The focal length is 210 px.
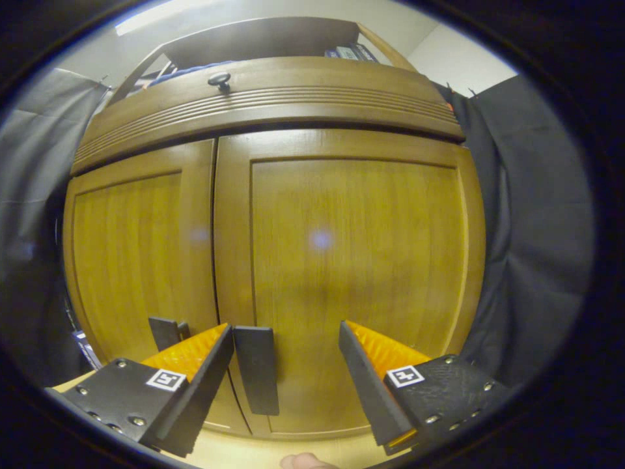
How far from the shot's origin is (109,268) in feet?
0.588

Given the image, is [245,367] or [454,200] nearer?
[245,367]

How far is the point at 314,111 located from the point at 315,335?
275mm

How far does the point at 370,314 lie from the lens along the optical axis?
20.0 cm

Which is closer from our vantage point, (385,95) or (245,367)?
(245,367)

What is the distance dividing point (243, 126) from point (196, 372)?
0.824 ft

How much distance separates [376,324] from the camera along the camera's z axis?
20.1cm

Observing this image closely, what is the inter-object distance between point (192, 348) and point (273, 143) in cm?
21.6

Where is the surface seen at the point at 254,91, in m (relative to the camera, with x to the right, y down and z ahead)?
(-0.062, -0.200, 0.191)

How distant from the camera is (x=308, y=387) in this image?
19.3 cm

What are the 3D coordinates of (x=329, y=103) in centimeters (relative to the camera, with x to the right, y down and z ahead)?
(2.5, -17.0, 19.7)

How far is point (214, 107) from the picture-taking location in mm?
188

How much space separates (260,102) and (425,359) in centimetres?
30.2

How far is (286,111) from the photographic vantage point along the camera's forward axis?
0.194m

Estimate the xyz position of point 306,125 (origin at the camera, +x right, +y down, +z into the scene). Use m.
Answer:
(-0.003, -0.138, 0.204)

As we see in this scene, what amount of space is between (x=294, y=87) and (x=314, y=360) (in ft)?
1.194

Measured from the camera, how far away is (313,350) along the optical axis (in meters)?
0.195

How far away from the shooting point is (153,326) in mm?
151

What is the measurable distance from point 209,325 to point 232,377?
0.270 feet

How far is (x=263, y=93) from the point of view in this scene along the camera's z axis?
0.192 metres
